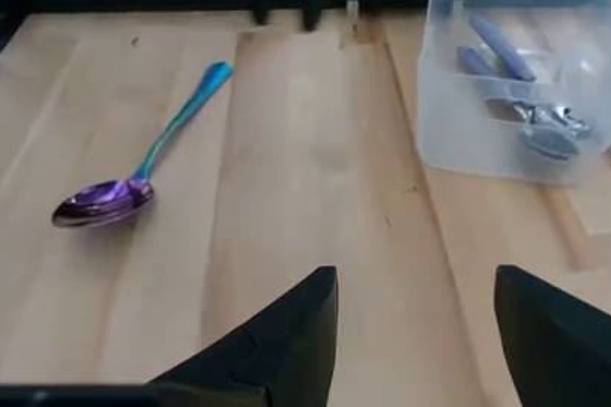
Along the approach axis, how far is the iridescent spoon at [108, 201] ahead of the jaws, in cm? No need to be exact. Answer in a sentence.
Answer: Along where the gripper points, the separation between its tips and the iridescent spoon at [108, 201] is 17 cm.
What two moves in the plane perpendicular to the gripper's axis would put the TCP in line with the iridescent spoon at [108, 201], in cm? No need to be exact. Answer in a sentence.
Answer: To line the gripper up with the iridescent spoon at [108, 201] in its own frame, it should move 17 cm to the left and 4 cm down.
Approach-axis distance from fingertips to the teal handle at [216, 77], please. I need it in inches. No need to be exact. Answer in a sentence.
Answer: In the pointing direction, the distance still to close between the jaws and the teal handle at [216, 77] is 12 in.
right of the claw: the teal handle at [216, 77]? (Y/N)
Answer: N
